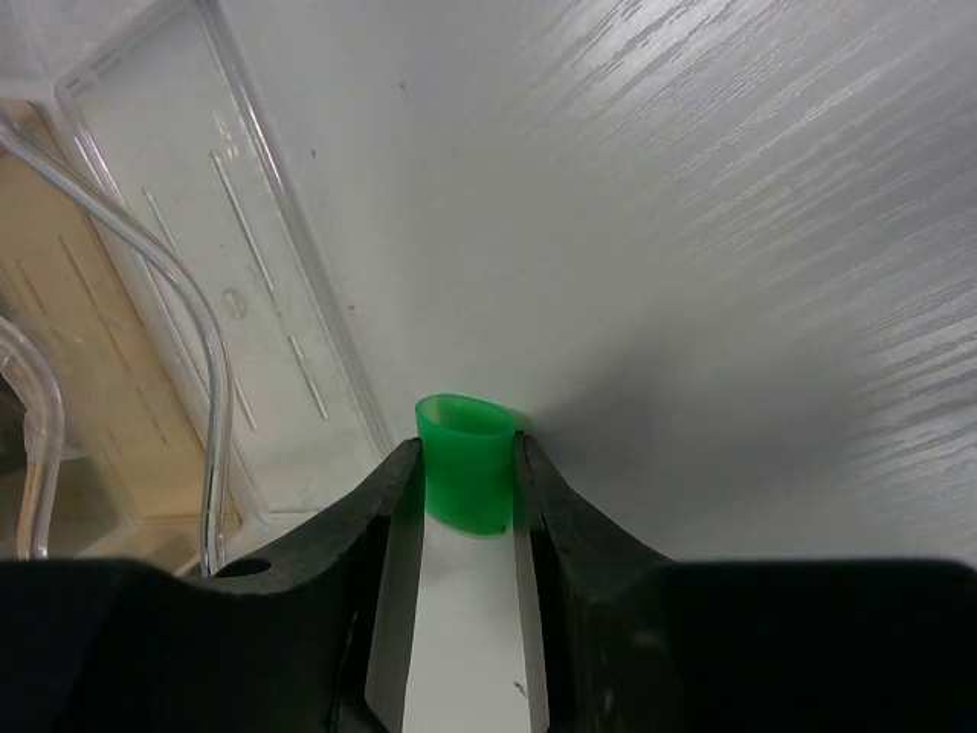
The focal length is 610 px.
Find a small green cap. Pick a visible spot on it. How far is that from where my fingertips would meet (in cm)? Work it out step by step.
Where the fingertips would meet: pixel (470, 449), depth ≈ 14.9 cm
Small green cap: pixel (466, 434), depth ≈ 13.6 cm
Ahead = object depth − fingertip depth = 13.6 − 14.9 = -1.3 cm
Right of the fingertips ≈ 0.0 cm
Down from the fingertips ≈ -0.5 cm
Total distance = √(ahead² + right² + down²) = √((-1.3)² + 0.0² + (-0.5)²) = 1.4 cm
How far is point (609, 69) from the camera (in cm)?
10.9
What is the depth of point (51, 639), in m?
0.032
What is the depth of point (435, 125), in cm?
12.7
